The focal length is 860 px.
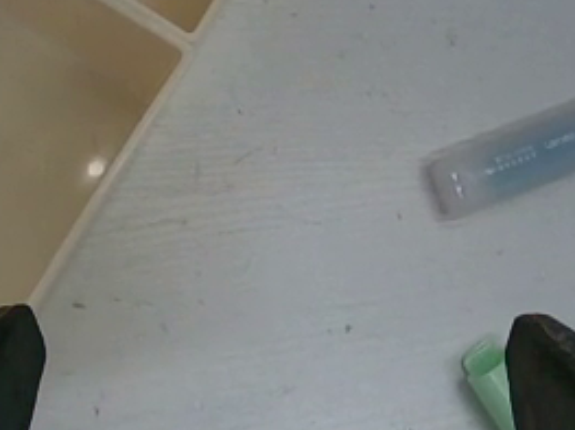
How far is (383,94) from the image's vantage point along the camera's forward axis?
1.057 ft

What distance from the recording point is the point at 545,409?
0.127 meters

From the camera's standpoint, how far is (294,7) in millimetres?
317

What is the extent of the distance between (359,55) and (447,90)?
0.121 ft

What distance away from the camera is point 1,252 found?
281mm

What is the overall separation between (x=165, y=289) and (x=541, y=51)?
17.5 cm

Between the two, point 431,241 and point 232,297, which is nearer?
point 232,297

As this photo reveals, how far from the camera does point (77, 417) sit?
284mm

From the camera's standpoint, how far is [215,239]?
0.989 ft

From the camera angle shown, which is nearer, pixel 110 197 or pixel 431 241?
pixel 110 197

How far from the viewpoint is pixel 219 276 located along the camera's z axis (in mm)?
300

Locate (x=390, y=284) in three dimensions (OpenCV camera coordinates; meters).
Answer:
(0.038, 0.026, 0.315)

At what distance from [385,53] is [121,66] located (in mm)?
103

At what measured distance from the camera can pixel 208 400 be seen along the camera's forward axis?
0.295m

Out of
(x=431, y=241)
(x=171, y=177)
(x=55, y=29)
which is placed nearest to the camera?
(x=55, y=29)

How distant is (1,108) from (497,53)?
0.609ft

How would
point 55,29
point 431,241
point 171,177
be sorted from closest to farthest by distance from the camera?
point 55,29 < point 171,177 < point 431,241

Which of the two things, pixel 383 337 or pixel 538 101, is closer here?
pixel 383 337

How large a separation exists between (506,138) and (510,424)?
4.16 inches

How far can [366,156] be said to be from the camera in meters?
0.318

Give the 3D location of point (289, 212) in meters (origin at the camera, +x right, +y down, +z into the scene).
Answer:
(0.001, -0.001, 0.309)

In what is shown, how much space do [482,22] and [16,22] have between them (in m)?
0.173

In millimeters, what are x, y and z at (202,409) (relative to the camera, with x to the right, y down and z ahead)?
(-29, 67, 294)
